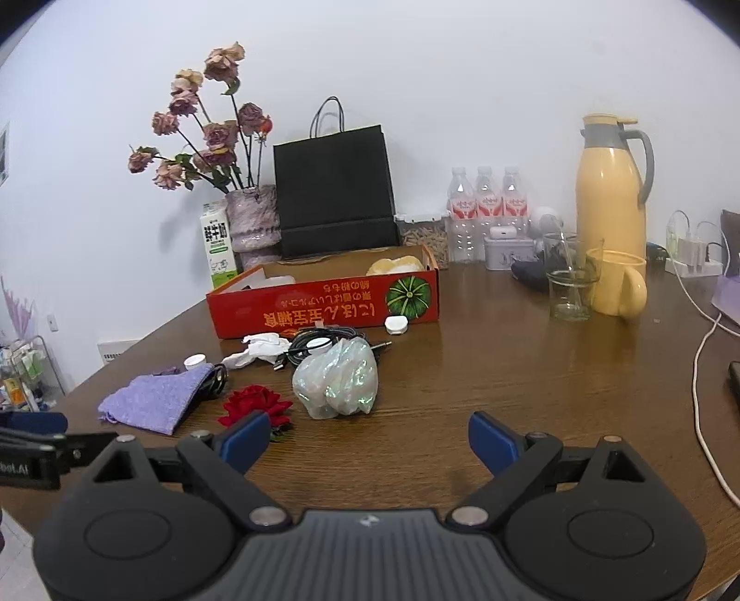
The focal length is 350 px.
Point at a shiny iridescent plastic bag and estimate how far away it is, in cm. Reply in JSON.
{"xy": [335, 383], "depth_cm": 25.5}
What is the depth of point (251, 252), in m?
0.754
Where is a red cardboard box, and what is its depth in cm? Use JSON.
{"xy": [332, 291], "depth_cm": 43.8}
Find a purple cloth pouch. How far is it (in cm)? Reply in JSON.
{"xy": [152, 403], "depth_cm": 30.4}
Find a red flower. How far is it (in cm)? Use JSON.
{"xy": [255, 397], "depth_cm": 26.7}
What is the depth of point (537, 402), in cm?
26.1
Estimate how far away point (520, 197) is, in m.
0.693
